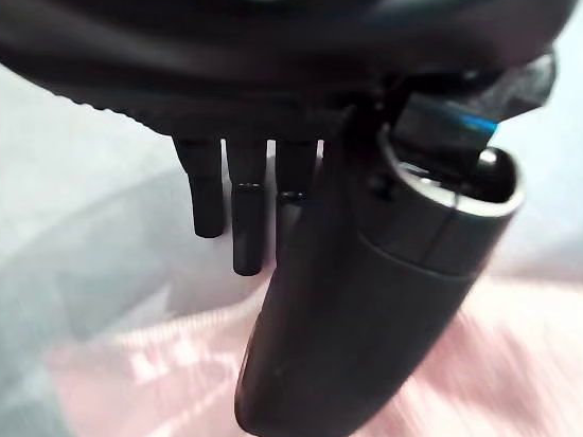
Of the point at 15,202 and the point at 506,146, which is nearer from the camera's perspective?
the point at 506,146

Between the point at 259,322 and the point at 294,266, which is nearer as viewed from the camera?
the point at 294,266

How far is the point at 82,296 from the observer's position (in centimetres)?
19.1

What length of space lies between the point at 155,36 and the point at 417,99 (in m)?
0.040

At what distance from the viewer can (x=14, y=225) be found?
21.2 centimetres

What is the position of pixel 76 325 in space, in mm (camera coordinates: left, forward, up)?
(130, 192, -65)

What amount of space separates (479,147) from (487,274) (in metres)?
0.072

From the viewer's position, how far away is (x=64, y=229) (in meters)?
0.194

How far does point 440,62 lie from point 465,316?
0.302 feet

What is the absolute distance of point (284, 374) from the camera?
0.272 feet

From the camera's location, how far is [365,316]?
6.4 cm

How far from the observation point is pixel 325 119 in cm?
6.5

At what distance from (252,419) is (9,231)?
0.220 m

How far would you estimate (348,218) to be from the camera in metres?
0.059

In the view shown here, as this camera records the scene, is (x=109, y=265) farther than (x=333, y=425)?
Yes

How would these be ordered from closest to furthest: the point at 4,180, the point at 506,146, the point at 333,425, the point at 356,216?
the point at 356,216 < the point at 333,425 < the point at 506,146 < the point at 4,180

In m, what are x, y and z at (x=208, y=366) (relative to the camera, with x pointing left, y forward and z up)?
(0.040, 0.154, -0.072)

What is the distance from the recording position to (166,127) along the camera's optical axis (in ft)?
0.231

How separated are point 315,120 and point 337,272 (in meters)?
0.032

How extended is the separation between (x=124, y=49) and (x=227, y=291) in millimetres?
121

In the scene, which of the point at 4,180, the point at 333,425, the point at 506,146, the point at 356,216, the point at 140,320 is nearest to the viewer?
the point at 356,216

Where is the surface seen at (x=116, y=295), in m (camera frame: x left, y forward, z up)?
(0.100, 0.181, -0.044)

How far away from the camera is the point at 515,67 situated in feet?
0.162
